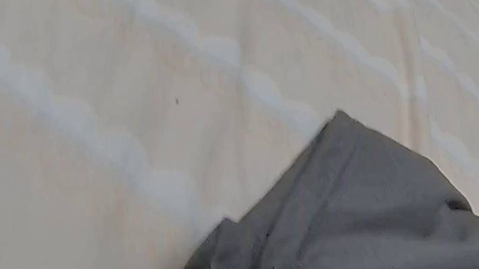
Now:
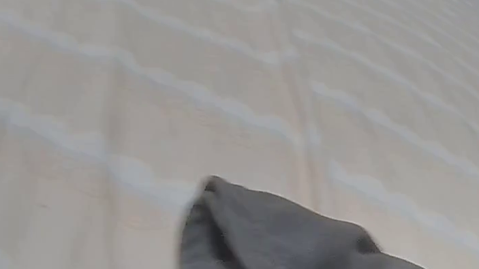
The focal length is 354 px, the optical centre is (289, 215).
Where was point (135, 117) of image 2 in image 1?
[263, 32]
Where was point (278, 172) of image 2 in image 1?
[386, 115]
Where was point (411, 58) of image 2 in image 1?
out of view
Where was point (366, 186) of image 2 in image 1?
[453, 147]
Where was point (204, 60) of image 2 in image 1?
out of view
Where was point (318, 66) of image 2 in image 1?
[422, 21]
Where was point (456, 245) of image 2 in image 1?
out of view
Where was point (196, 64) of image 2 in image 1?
out of view
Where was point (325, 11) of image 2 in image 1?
out of view
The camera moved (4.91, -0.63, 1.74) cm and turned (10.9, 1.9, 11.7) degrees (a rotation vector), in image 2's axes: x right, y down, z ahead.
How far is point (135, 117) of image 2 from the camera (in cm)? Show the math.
Match in image 1: (263, 32)
Lens distortion: too large to triangulate
Depth ≈ 18.9 cm
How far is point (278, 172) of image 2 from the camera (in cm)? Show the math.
Match in image 1: (386, 115)
Lens distortion: small
Without the rotation = (386, 115) rotated by (-10.9, -1.9, -11.7) degrees = (356, 169)
Disparity in x = 356 − 278 = 78 px
Pixels from centre = 356 − 289 = 67 px
Depth = (focal length × move right − pixels from centre × move ahead) ÷ disparity = (354 × 4.91 − 67 × 1.74) ÷ 78 = (1738.14 − 116.58) ÷ 78 = 1621.56 ÷ 78 = 20.8 cm
